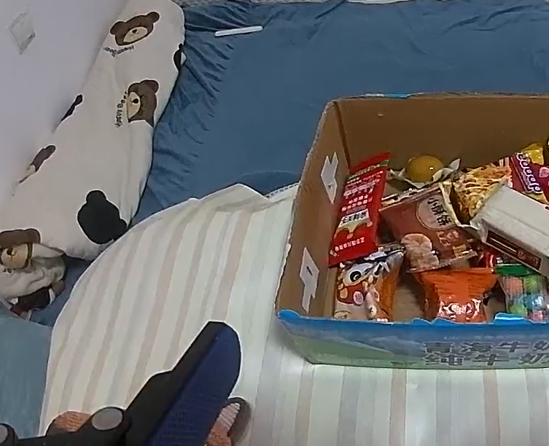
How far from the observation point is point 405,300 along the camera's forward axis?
0.40 metres

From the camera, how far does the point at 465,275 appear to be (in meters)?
0.36

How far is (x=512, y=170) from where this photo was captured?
1.319ft

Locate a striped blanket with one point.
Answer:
(469, 434)

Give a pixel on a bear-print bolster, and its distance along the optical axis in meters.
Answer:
(105, 135), 1.133 meters

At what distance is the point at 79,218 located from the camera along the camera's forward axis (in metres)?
0.93

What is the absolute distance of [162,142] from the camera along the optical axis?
4.004 feet

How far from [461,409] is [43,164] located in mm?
1064

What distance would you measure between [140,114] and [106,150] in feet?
0.59

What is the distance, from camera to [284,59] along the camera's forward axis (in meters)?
1.41

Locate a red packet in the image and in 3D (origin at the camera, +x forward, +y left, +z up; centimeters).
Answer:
(356, 212), at (44.8, -8.3, 1.1)

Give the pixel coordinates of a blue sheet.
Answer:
[382,55]

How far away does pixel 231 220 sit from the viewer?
0.50 metres

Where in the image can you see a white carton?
(531, 230)

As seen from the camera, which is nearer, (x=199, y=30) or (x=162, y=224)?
(x=162, y=224)

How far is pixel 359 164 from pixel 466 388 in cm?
27.3

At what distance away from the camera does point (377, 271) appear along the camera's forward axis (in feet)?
1.25

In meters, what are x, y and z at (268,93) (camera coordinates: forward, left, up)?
(1.288, 0.027, 0.378)

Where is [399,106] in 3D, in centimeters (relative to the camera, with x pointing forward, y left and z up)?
(43.0, -12.4, 11.8)

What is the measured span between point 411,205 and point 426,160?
0.255ft

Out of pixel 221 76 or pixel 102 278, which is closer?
pixel 102 278

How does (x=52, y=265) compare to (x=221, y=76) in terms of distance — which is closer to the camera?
(x=52, y=265)
